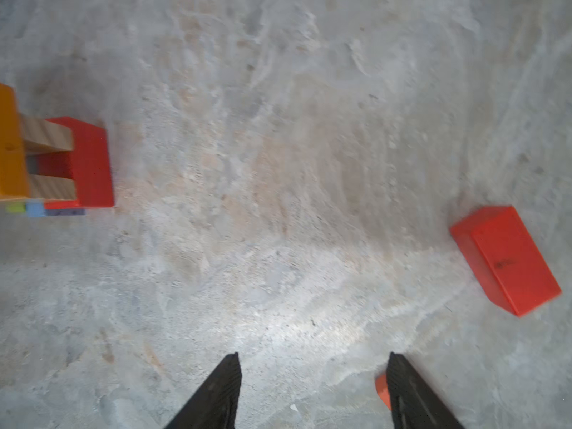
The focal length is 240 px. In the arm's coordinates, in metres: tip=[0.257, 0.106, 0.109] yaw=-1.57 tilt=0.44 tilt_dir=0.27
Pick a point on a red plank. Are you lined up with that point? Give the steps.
Red plank: pixel (88, 163)
Going straight down, the gripper lands at: (325, 293)
Error right in the image ≈ -0.180 m
Error up in the image ≈ 0.095 m
Image right, in the arm's axes = (cos(yaw), sin(yaw)) = (cos(-1.57), sin(-1.57)) = (0.001, -1.000)
Image up, in the arm's axes = (-sin(yaw), cos(yaw)) = (1.000, 0.001)
Move = error right × image right + error up × image up = -0.180 × (0.001, -1.000) + 0.095 × (1.000, 0.001) = (0.095, 0.180) m
New position = tip + move = (0.257, 0.106) + (0.095, 0.180) = (0.352, 0.286) m
Length of the move = √(0.095² + 0.180²) = 0.204 m
Lined up (within 0.02 m)? 0.204 ≥ 0.02, so no
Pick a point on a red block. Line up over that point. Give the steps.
Red block: pixel (506, 260)
Going straight down, the gripper lands at: (325, 293)
Error right in the image ≈ 0.114 m
Error up in the image ≈ 0.032 m
Image right, in the arm's axes = (cos(yaw), sin(yaw)) = (cos(-1.57), sin(-1.57)) = (0.001, -1.000)
Image up, in the arm's axes = (-sin(yaw), cos(yaw)) = (1.000, 0.001)
Move = error right × image right + error up × image up = 0.114 × (0.001, -1.000) + 0.032 × (1.000, 0.001) = (0.032, -0.114) m
New position = tip + move = (0.257, 0.106) + (0.032, -0.114) = (0.289, -0.008) m
Length of the move = √(0.032² + (-0.114)²) = 0.118 m
Lined up before moving (within 0.02 m)? 0.118 ≥ 0.02, so no
